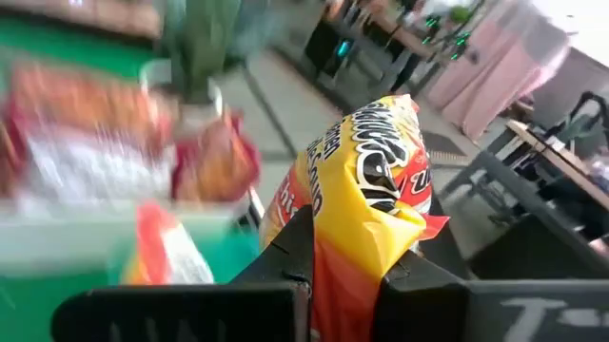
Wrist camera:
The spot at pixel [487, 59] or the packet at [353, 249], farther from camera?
spot at pixel [487, 59]
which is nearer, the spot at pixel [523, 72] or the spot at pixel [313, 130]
spot at pixel [313, 130]
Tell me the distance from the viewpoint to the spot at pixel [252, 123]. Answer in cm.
246
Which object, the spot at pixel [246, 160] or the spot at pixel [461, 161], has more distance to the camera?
spot at pixel [461, 161]
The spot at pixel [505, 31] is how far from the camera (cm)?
352
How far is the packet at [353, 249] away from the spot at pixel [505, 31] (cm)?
446
